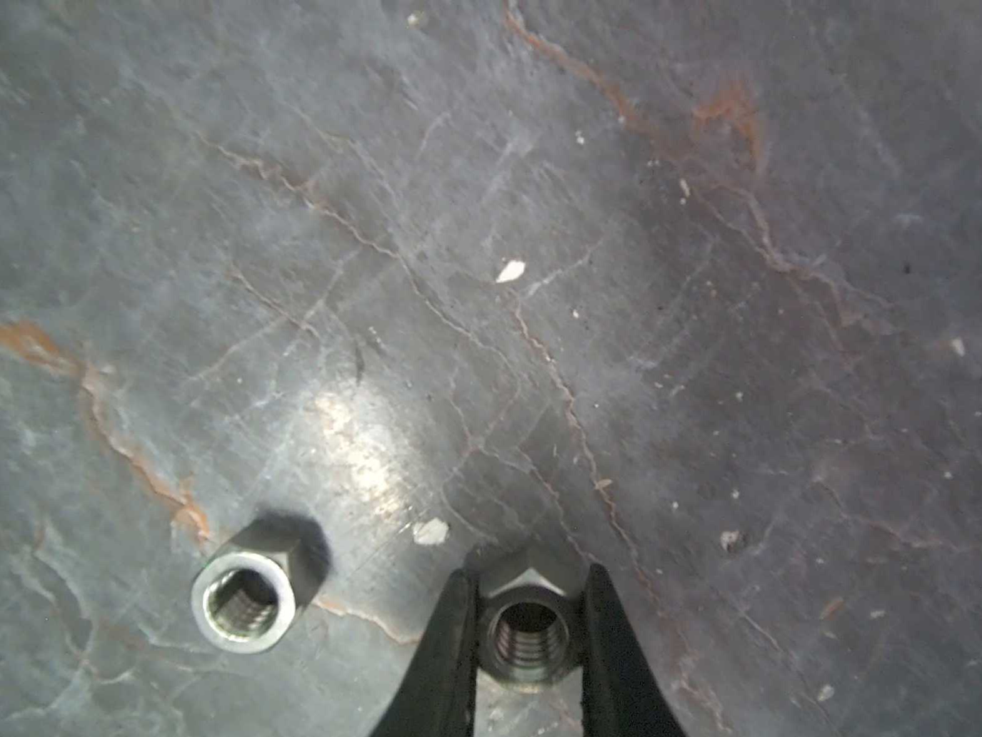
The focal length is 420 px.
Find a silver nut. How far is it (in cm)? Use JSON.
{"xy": [258, 582], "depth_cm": 9.7}
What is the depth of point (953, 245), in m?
0.098
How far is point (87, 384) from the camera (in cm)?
9.3
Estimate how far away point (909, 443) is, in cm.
10.1
